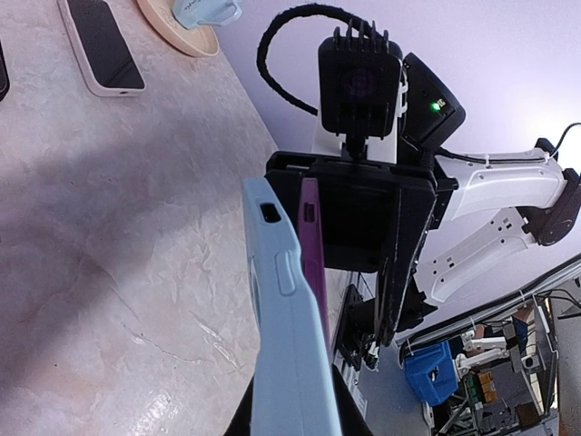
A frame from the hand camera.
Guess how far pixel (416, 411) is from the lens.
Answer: About 0.679 m.
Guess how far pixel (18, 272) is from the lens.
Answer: About 0.134 m.
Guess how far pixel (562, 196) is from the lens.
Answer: About 0.338 m.
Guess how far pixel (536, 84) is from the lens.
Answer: About 0.515 m.
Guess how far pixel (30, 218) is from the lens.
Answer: About 0.153 m.
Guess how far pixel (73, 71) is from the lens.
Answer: About 0.224 m.
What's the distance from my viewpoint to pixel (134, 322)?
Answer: About 0.195 m.
